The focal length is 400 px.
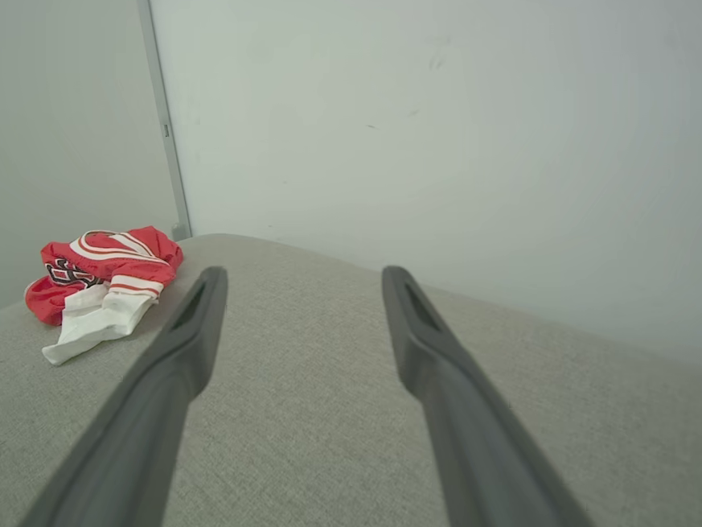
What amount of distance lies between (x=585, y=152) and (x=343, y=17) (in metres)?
0.406

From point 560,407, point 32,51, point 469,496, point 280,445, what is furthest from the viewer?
point 32,51

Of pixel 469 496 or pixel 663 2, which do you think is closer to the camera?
pixel 469 496

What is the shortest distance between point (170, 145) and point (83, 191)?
0.252 m

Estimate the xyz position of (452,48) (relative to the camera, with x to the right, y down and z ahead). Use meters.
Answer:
(0.138, -0.295, 0.550)

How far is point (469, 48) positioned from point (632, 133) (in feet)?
0.731

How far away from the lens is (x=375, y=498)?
229 mm

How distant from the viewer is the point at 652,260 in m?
0.510

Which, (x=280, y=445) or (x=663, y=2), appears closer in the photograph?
(x=280, y=445)

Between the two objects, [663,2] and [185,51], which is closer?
[663,2]

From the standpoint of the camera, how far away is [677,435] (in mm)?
281

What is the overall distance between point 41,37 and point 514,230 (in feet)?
3.096

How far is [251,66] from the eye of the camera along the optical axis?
2.482ft

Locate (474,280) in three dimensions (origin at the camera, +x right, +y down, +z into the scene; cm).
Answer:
(19.1, 2.6, 64.6)

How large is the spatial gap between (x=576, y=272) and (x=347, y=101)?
1.414ft

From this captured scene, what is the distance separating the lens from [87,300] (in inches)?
15.29

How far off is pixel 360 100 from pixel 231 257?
0.336 meters

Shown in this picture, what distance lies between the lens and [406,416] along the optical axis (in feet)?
0.930

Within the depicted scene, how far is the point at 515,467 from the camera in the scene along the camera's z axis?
0.211 ft

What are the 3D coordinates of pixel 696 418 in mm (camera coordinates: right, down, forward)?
(243, 109, 297)

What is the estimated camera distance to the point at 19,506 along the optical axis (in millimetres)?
220

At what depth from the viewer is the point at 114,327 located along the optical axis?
35.0 cm

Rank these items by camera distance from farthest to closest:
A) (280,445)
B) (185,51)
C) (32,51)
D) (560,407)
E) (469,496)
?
1. (185,51)
2. (32,51)
3. (560,407)
4. (280,445)
5. (469,496)
